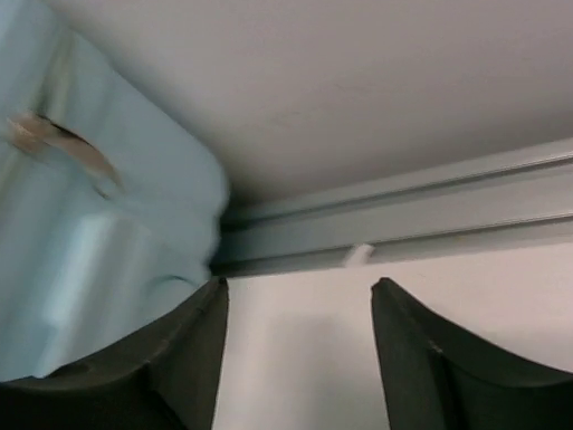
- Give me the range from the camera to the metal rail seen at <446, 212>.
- 194 millimeters
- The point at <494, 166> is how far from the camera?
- 190 millimeters
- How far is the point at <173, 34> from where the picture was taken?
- 206 millimeters
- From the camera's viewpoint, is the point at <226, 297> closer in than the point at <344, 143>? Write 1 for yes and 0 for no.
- 1
